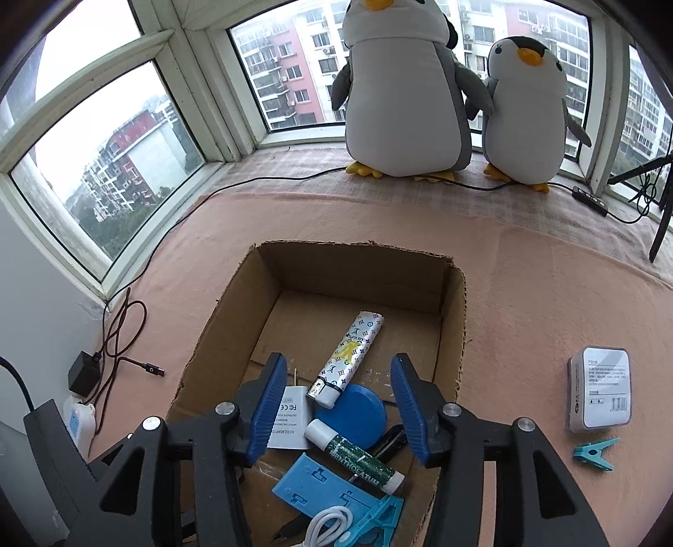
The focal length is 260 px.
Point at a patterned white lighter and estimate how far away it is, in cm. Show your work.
Position in the image: (353, 354)
Edge pixels: (334, 349), (359, 365)
Apparent span = sqrt((359 - 334)^2 + (365 - 349)^2) = 30 px
Physical span: about 2.2 cm
Depth = focal length * physical span / apparent span = 260 * 2.2 / 30 = 19.1 cm
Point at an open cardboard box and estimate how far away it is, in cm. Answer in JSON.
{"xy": [459, 328], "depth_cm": 13.9}
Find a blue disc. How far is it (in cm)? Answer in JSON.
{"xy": [358, 415], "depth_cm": 15.9}
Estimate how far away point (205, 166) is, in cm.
48.4
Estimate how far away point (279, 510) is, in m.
0.139
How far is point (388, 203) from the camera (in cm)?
30.2
